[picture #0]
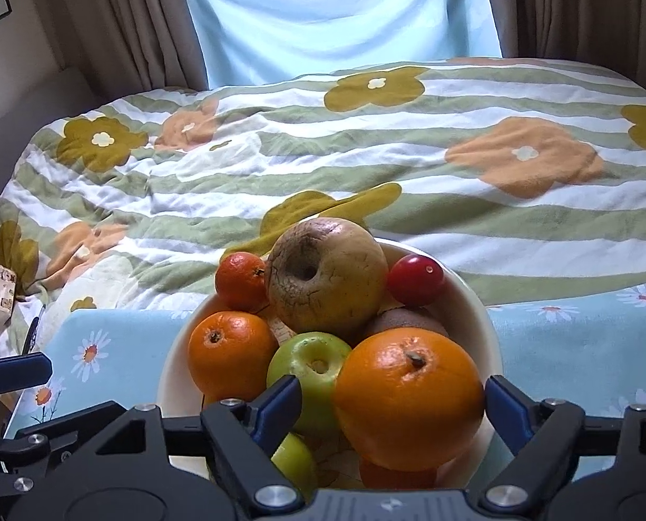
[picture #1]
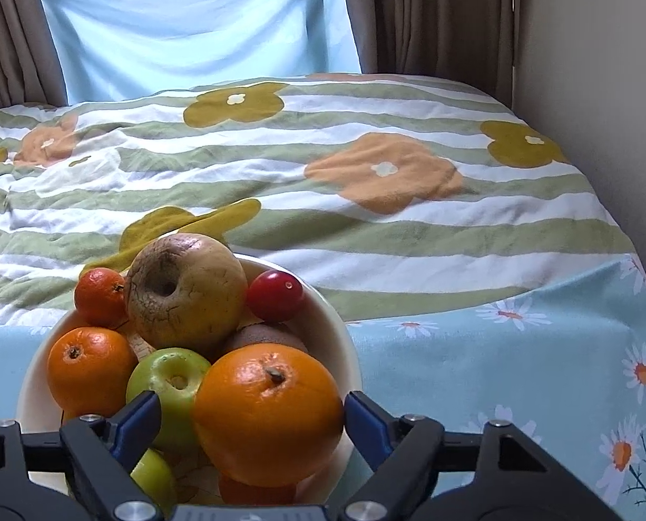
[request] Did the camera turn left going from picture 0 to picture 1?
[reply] no
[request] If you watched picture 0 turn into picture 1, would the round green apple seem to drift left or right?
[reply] left
